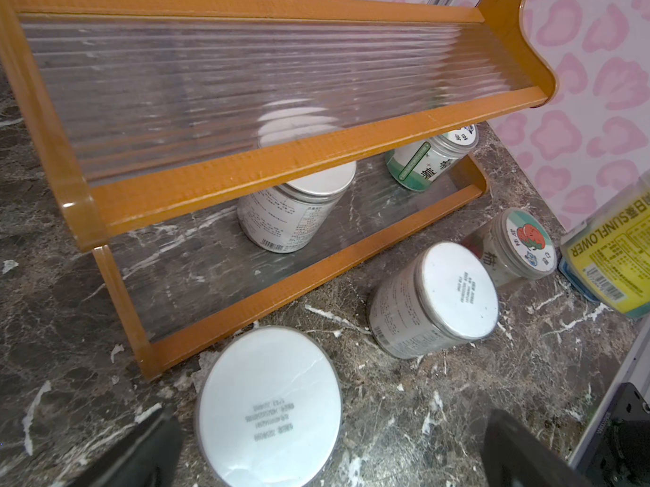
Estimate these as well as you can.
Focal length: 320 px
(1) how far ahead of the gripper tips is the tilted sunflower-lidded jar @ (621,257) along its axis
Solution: About 15.0 cm, forward only.
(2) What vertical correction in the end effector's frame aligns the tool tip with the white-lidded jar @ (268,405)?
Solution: For the arm to point straight at the white-lidded jar @ (268,405), its up/down shift in the end effector's frame is 7.0 cm down.
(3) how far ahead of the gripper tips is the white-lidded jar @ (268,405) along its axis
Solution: About 6.1 cm, forward only.
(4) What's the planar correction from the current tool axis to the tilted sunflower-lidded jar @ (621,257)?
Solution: Go 22.5 cm to the right and 2.9 cm down.
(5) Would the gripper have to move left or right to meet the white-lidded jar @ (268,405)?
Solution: Left, as far as I can tell.
